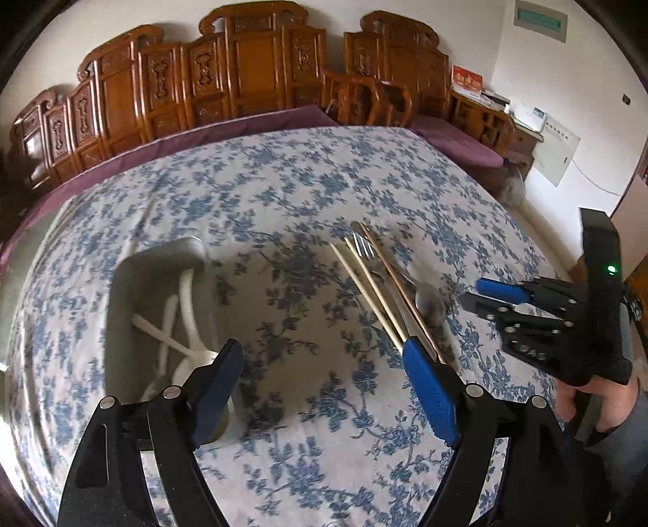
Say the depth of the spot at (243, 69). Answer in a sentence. The depth is 81.1 cm.
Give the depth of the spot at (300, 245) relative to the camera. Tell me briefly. Roughly 31.3 cm.
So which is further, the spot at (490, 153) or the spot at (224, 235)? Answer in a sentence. The spot at (490, 153), it's more distant.
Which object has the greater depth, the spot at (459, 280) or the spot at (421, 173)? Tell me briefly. The spot at (421, 173).
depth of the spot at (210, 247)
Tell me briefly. 30.4 cm, roughly.
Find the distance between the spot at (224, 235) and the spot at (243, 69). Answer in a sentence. I get 105.4 cm.
